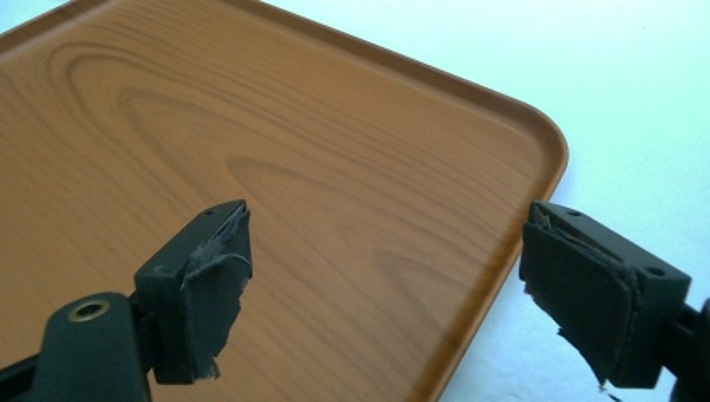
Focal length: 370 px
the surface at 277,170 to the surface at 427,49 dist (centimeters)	14.2
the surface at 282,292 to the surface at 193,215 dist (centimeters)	6.6
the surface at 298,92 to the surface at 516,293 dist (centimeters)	17.1
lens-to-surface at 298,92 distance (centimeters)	23.4
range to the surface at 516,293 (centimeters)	15.8
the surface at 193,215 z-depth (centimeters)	18.7
